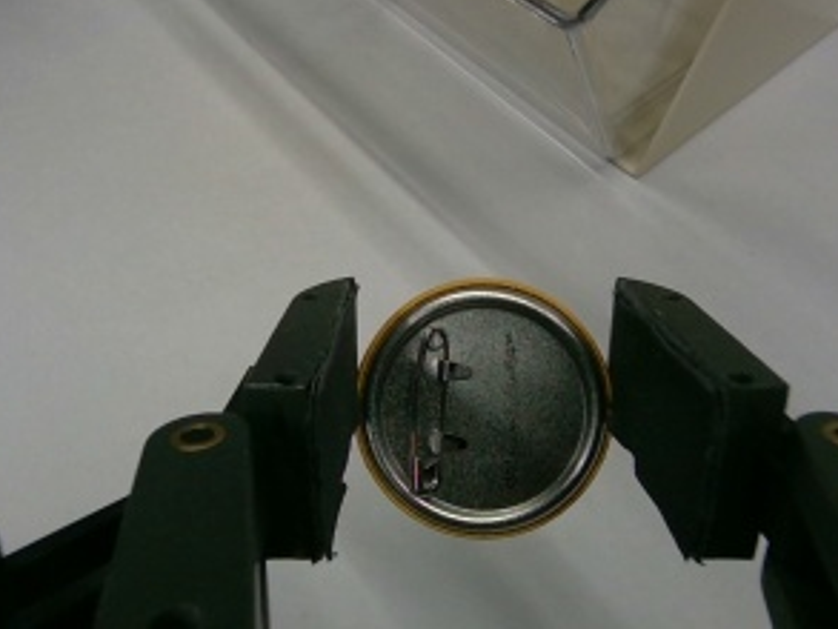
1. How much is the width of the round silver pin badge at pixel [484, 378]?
Something like 3.5 cm.
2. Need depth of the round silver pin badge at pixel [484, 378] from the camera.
Roughly 8.9 cm.
